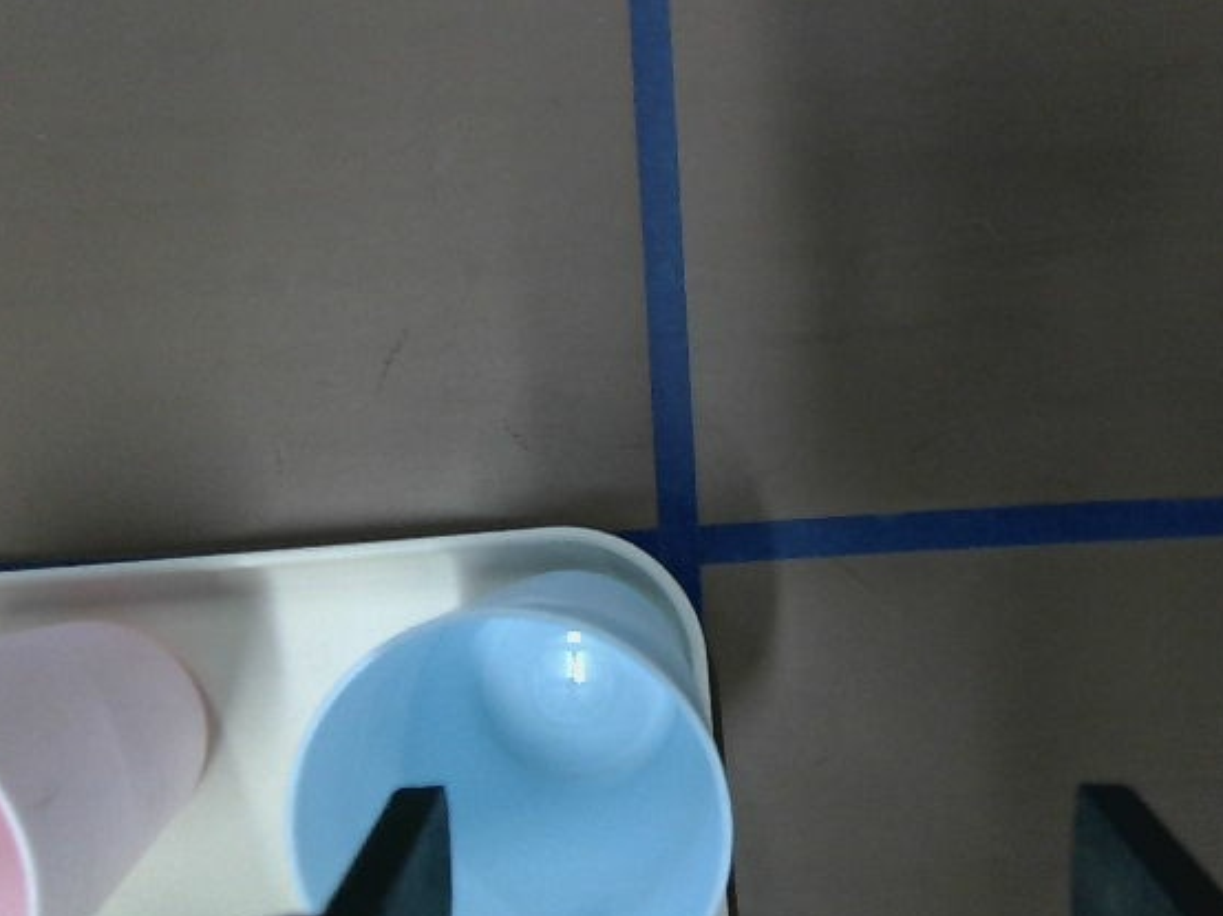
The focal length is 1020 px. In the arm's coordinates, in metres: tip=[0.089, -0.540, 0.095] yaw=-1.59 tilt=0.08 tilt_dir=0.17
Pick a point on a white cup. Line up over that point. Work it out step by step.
White cup: at (91, 716)
Going straight down, the gripper lands at: (750, 652)
Offset right in the picture ≈ -0.138 m
Offset up in the picture ≈ 0.001 m
Picture right, in the arm's axes = (cos(yaw), sin(yaw)) = (cos(-1.59), sin(-1.59)) = (-0.019, -1.000)
Picture up, in the arm's axes = (-sin(yaw), cos(yaw)) = (1.000, -0.019)
Move = offset right × picture right + offset up × picture up = -0.138 × (-0.019, -1.000) + 0.001 × (1.000, -0.019) = (0.004, 0.138) m
Target = tip + move = (0.089, -0.540) + (0.004, 0.138) = (0.093, -0.402) m
Length of the move = √(0.004² + 0.138²) = 0.138 m
Lined up already (within 0.02 m)? 0.138 ≥ 0.02, so no
